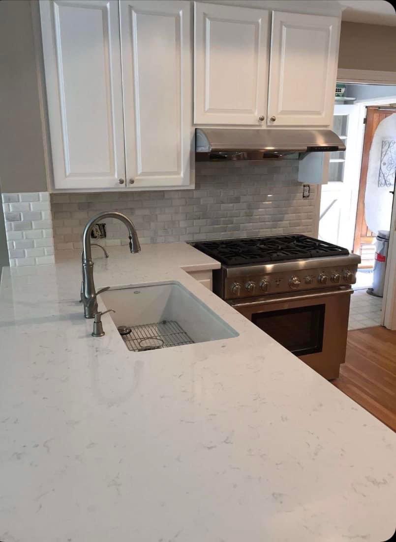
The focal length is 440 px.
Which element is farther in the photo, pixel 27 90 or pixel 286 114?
pixel 286 114

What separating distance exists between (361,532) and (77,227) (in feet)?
7.38

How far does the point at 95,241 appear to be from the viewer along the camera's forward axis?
2646 mm

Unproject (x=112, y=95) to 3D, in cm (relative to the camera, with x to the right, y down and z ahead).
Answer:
(-43, -88, 219)

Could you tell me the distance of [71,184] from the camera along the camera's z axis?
2.23m

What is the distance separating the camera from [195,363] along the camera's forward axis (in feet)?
3.94

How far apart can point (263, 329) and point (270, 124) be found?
1.18 m

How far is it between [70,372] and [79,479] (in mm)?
428

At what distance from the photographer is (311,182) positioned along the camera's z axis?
2877 millimetres

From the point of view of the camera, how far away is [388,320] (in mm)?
3723

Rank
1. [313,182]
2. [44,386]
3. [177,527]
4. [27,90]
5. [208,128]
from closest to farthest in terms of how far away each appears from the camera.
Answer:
[177,527] < [44,386] < [27,90] < [208,128] < [313,182]

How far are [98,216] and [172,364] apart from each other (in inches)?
20.6

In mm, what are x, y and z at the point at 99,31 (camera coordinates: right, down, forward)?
(-475, -1153, 2094)

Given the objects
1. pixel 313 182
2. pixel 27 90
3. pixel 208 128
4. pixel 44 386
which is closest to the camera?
pixel 44 386

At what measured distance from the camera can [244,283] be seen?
2.38 m

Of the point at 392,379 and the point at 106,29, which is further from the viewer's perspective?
the point at 392,379

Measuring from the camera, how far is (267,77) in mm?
2430

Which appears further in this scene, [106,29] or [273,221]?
[273,221]

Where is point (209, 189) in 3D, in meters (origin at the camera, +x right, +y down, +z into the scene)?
(0.07, -0.53, 2.84)

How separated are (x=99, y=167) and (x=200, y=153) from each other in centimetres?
57

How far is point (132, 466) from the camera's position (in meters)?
0.80

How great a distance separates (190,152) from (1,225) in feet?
3.80

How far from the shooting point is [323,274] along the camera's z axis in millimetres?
2578
